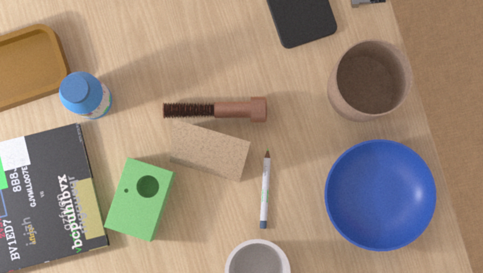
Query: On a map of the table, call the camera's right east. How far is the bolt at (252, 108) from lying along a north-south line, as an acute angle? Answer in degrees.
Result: 90
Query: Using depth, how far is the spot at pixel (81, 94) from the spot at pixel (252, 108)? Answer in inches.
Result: 7.9
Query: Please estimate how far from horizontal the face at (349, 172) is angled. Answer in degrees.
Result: 29
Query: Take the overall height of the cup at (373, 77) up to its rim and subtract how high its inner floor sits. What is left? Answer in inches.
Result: 3.6
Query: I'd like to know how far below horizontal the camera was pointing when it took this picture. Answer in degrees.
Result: 86
